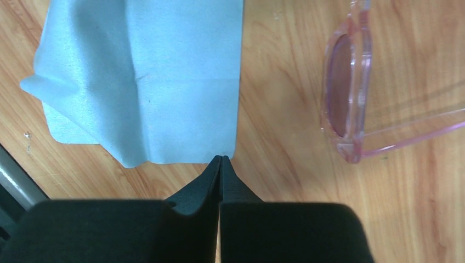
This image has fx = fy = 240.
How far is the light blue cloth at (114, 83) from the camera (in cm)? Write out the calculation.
Actual size ≈ 12.0 cm
Endpoints: (20, 83), (238, 83)
Size in pixels = 238 − 20 = 218 px
Depth = focal length × actual size ÷ size in pixels = 240 × 12.0 ÷ 218 = 13.2 cm
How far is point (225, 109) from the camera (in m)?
0.145
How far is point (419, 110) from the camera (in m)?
0.150
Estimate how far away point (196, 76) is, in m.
0.137
